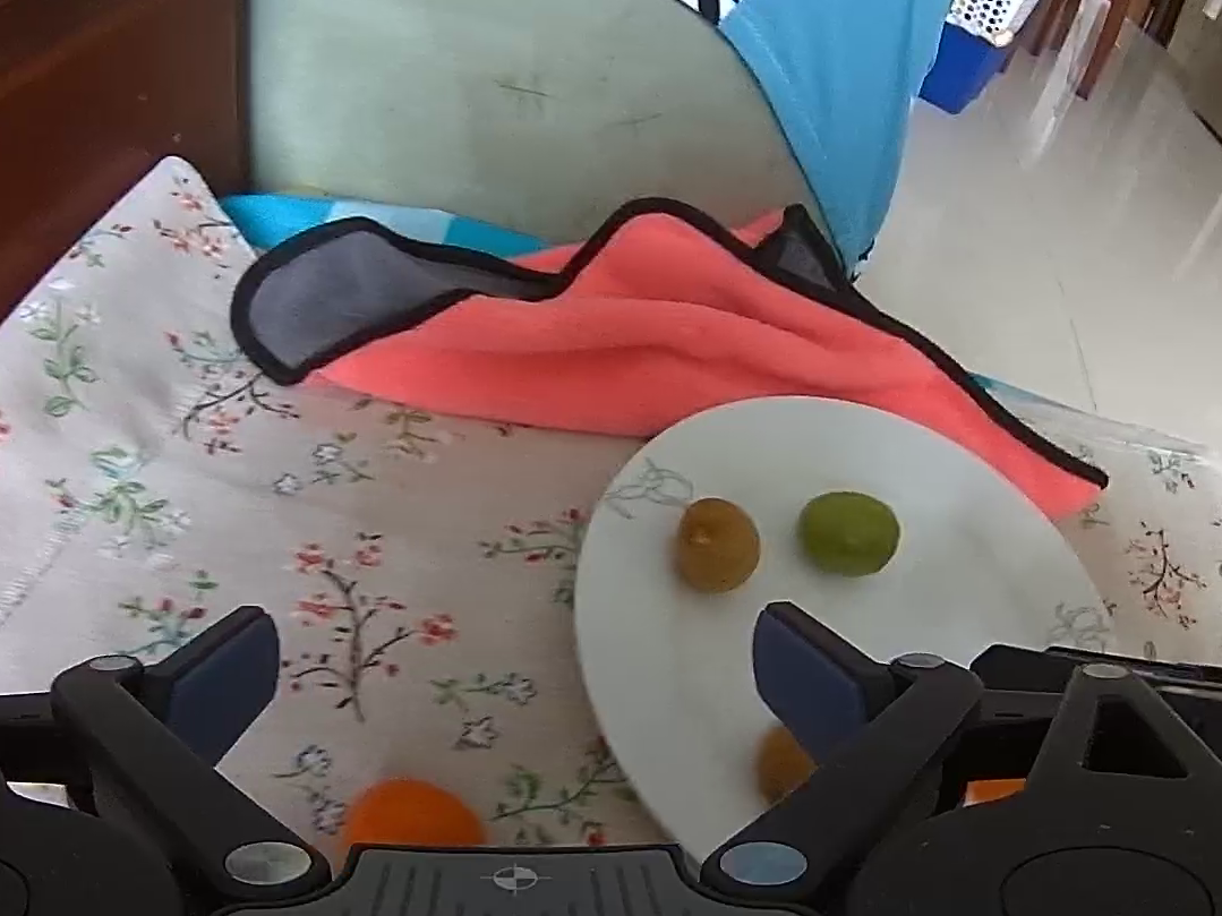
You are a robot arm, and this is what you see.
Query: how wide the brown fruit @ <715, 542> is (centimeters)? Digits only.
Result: 2.7
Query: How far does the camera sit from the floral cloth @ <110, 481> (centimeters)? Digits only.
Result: 26.6
